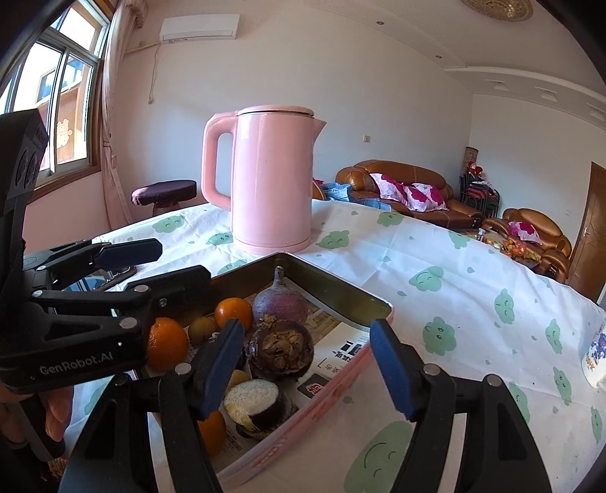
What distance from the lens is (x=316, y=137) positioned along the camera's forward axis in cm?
32.9

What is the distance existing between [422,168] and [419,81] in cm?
142.9

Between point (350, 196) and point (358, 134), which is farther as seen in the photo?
point (358, 134)

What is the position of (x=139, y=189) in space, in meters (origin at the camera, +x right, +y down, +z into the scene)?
(-1.450, -0.622, 1.575)

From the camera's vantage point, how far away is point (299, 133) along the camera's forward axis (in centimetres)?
29.5

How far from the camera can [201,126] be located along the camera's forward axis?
6.092 ft

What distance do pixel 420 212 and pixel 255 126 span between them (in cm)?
237.8

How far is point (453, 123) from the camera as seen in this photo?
2905mm

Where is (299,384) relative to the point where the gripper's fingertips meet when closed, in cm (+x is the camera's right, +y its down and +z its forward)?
(-0.6, 6.1, 3.7)

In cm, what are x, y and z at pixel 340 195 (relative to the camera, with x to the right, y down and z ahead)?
(20.8, -39.8, 135.3)

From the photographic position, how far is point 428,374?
0.222ft

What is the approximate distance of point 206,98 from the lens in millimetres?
1731

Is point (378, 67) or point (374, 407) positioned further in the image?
point (378, 67)

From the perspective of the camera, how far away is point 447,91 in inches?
101.62

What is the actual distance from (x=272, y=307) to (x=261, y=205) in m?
0.193

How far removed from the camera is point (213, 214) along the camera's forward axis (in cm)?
44.7

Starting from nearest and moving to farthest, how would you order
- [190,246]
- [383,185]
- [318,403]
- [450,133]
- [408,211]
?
1. [318,403]
2. [190,246]
3. [408,211]
4. [383,185]
5. [450,133]

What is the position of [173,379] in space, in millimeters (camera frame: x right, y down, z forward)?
(-45, 40, 63)

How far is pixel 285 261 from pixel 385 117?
3.107 metres

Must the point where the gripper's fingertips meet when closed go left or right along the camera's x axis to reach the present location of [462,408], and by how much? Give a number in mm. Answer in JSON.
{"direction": "right", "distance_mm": 55}

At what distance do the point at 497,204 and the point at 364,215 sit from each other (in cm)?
407.4

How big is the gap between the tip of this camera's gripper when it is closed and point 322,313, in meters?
0.120

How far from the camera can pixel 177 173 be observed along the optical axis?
6.483ft

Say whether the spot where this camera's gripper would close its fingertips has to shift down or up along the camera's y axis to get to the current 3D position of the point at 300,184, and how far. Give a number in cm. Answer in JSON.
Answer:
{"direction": "up", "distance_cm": 15.1}

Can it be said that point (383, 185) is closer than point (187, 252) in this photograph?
No

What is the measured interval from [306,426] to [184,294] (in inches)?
4.33

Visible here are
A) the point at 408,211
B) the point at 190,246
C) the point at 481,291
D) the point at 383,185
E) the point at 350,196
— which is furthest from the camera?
the point at 383,185
